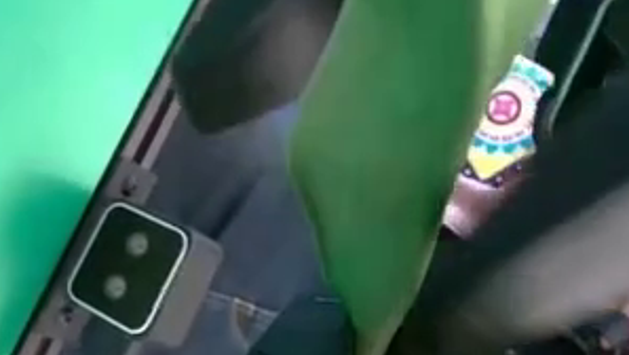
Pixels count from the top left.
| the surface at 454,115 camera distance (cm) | 7.6 |
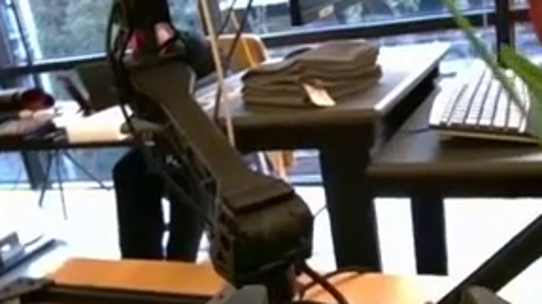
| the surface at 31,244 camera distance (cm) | 341.3 |
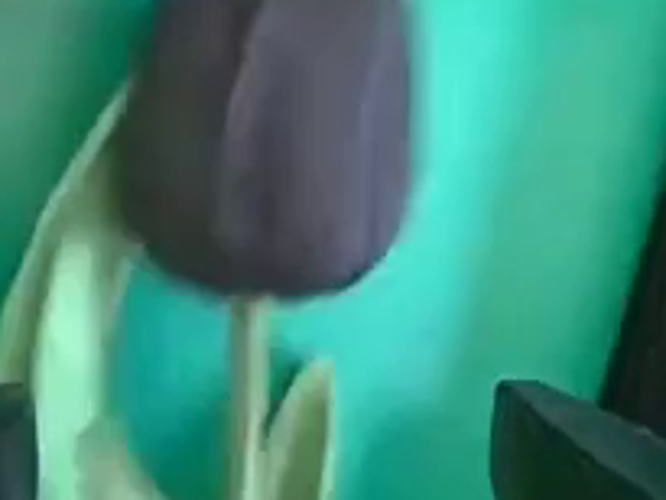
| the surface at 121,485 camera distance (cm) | 13.0 |
